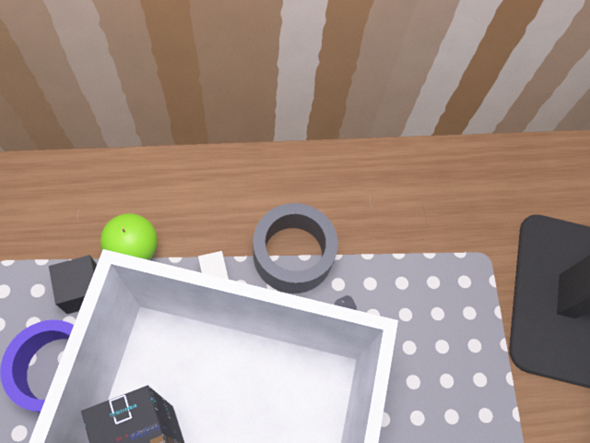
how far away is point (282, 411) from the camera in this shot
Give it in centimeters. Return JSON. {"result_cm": 70.4}
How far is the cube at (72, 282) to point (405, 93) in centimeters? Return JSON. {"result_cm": 64.7}
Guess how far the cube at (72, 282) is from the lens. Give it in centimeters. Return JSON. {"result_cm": 70.1}
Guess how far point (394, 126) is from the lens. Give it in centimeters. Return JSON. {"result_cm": 115.1}
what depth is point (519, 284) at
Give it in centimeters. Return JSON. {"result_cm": 78.1}
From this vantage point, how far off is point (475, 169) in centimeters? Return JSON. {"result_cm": 85.6}
